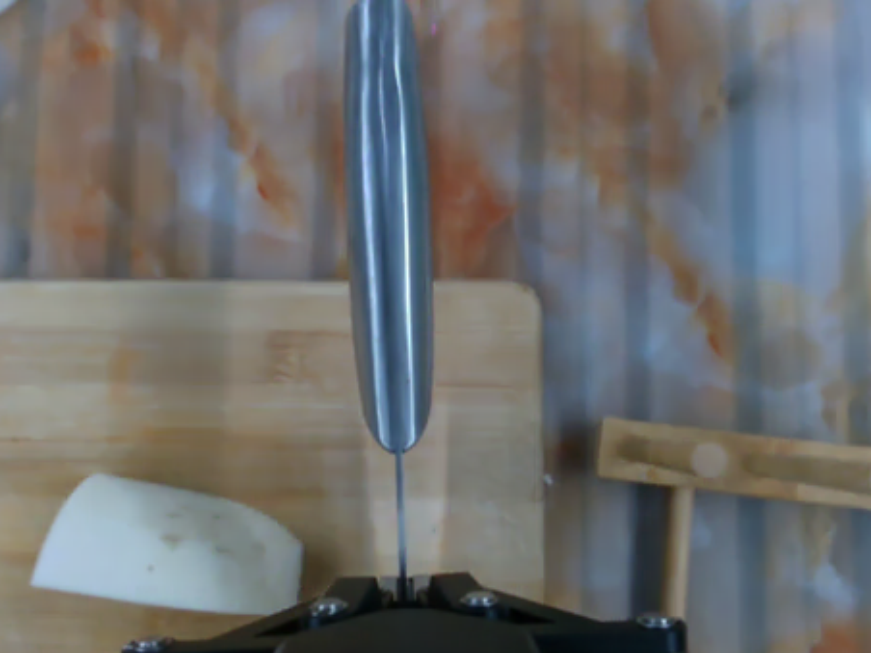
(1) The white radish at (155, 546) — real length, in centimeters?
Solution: 8.2 centimeters
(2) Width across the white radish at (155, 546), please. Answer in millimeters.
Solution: 39 millimeters
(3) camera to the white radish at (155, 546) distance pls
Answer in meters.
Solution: 0.281 meters
